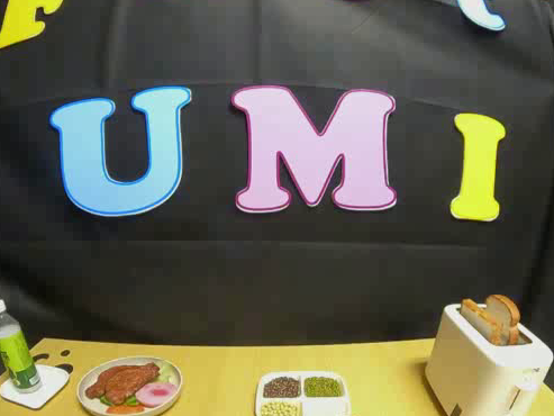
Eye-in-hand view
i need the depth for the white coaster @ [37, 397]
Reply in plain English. About 50.7 centimetres from the camera.
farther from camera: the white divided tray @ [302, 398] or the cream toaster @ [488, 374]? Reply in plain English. the white divided tray
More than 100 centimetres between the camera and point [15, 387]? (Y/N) N
